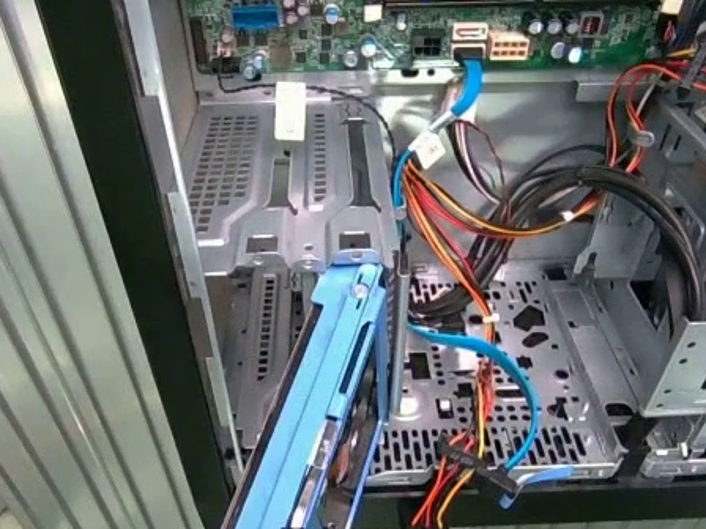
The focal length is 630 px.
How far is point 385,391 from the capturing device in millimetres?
289

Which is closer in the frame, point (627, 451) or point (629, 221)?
point (627, 451)

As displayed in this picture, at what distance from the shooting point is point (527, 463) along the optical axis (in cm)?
31.2

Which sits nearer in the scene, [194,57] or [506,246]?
[194,57]

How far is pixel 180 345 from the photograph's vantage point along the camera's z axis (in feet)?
0.77

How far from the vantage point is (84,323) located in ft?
1.50

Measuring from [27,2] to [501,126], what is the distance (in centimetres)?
26.2

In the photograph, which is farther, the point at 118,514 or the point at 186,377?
the point at 118,514

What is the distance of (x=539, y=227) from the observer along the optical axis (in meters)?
0.34

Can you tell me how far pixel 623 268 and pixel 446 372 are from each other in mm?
119

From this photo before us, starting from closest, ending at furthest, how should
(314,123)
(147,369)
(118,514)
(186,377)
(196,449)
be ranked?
(186,377)
(196,449)
(314,123)
(147,369)
(118,514)

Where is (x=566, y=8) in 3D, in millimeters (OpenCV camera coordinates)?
(103, -123, 313)

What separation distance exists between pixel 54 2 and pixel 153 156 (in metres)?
0.05

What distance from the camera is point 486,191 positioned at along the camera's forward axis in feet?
1.16

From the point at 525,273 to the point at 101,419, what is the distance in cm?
37.4

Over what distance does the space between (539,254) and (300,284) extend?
16.6 centimetres

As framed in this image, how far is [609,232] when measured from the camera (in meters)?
0.35

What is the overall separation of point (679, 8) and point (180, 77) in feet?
0.79

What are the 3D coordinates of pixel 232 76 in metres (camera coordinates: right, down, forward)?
(-0.063, -0.097, 0.329)

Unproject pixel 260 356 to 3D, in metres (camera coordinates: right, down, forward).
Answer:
(-0.053, 0.053, 0.351)

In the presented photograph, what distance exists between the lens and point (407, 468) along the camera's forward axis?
315mm

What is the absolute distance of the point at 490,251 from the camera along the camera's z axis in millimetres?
348

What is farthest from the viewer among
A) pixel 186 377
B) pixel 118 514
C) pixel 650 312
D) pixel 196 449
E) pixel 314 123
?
pixel 118 514
